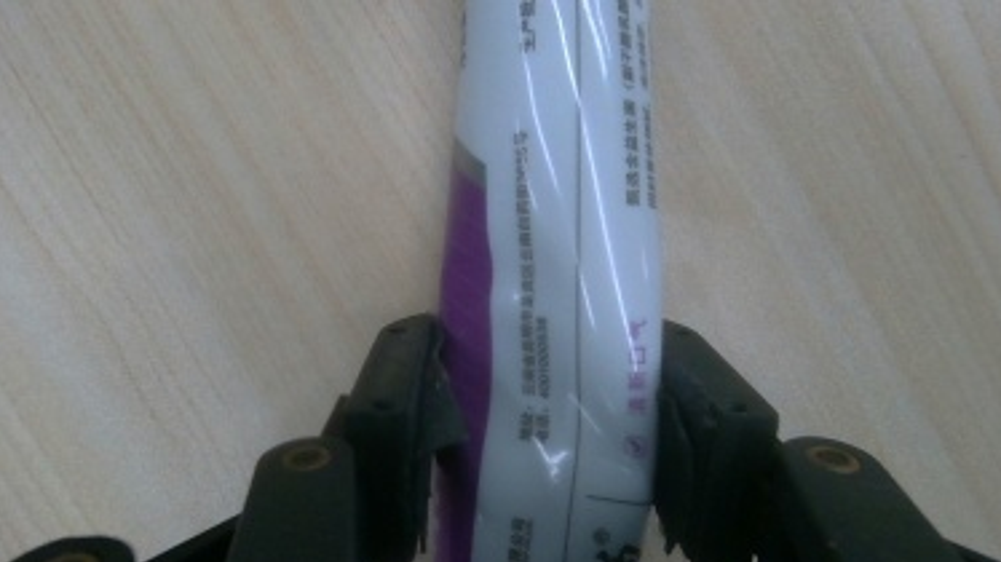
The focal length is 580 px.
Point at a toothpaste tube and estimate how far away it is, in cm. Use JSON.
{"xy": [552, 252], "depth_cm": 7.1}
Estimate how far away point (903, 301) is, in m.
0.115
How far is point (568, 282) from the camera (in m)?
0.071
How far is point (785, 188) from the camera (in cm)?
11.3
